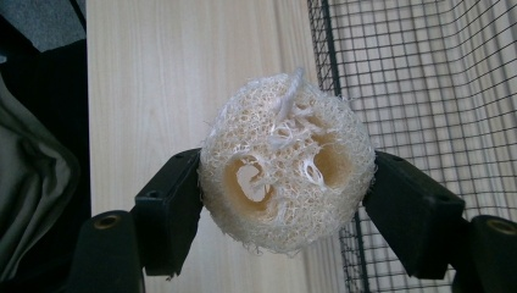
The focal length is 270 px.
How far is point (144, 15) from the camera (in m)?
0.293
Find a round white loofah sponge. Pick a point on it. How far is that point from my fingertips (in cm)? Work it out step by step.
Where the fingertips would meet: at (279, 161), depth ≈ 11.2 cm
Round white loofah sponge: at (288, 167), depth ≈ 8.0 cm
Forward = object depth - fingertip depth = 8.0 - 11.2 = -3.2 cm
Right of the fingertips ≈ 0.0 cm
Down from the fingertips ≈ 0.0 cm
Total distance = √(forward² + right² + down²) = √((-3.2)² + 0.0² + 0.0²) = 3.2 cm
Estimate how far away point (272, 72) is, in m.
0.276
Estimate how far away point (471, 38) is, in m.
0.267
